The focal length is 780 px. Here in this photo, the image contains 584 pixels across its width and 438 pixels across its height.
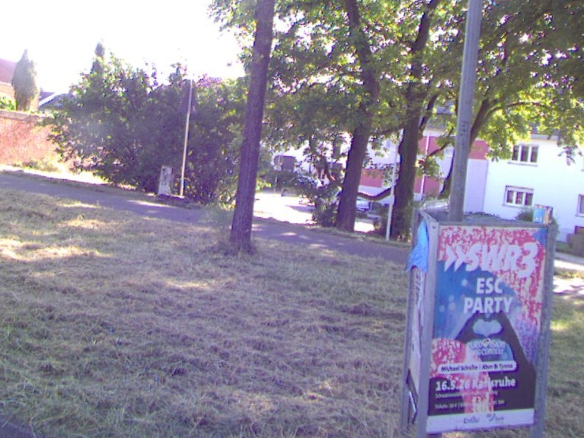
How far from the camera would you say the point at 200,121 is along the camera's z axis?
22.8 m

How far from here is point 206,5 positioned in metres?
23.5

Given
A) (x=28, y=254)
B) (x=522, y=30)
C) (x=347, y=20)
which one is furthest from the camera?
(x=347, y=20)

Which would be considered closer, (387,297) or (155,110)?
(387,297)

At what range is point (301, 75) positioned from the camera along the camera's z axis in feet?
88.9

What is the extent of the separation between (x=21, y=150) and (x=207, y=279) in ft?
87.0

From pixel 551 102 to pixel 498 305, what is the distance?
20.3 m

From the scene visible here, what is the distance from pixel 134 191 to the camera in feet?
72.9

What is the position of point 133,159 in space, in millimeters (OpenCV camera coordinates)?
(-4843, -1737, 23336)

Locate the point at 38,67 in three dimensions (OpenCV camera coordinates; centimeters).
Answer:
(-1350, -772, 3960)

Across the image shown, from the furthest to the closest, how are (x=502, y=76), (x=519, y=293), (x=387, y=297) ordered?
1. (x=502, y=76)
2. (x=387, y=297)
3. (x=519, y=293)

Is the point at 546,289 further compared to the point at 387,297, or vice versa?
the point at 387,297

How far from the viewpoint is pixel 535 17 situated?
61.7ft

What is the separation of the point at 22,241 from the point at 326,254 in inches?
200

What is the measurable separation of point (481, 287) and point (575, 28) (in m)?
15.9

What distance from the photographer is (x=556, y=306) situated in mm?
3770

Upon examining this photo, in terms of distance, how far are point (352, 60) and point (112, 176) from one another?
30.1 feet

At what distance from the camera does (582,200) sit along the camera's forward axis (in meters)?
50.1

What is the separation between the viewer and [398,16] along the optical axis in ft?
89.2

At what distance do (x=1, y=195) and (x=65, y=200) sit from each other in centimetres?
130

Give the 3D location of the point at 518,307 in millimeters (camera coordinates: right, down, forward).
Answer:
(989, 370, 3723)

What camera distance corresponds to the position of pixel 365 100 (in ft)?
69.5

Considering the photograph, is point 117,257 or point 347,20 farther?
point 347,20
